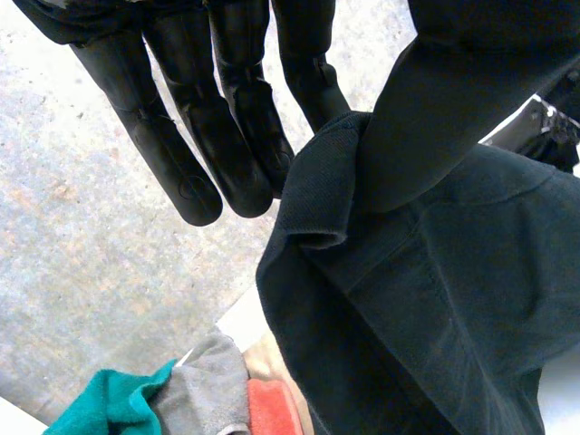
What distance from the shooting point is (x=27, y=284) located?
0.630 m

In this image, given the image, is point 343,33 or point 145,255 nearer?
point 145,255

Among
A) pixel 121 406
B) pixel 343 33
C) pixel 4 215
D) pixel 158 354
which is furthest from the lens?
pixel 343 33

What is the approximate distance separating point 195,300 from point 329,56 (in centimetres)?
65.9

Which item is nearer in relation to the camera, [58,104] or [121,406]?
[121,406]

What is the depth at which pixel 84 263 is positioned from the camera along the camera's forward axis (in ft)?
2.188

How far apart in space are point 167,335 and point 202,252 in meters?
0.187

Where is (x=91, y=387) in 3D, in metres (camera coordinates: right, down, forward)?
(-0.262, 0.220, 0.463)

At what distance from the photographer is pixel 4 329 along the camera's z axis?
618 millimetres

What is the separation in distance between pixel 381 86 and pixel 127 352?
883 mm

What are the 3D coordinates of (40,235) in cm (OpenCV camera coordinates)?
(-45.0, 2.6, 63.3)

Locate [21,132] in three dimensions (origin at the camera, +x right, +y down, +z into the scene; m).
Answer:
(-0.467, -0.152, 0.611)

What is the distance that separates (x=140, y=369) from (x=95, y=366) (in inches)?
3.24

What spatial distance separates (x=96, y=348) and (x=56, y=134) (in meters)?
0.408

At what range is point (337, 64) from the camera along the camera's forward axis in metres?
0.886

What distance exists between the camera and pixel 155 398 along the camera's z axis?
19.70 inches

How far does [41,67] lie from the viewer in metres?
0.617

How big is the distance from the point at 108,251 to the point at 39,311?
15.4 centimetres

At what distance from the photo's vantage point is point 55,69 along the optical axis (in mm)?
627

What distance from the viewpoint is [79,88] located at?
2.117ft

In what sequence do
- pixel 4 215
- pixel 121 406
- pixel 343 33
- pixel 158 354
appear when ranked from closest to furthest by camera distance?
pixel 121 406 < pixel 4 215 < pixel 158 354 < pixel 343 33

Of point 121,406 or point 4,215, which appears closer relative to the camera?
point 121,406

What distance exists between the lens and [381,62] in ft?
3.111
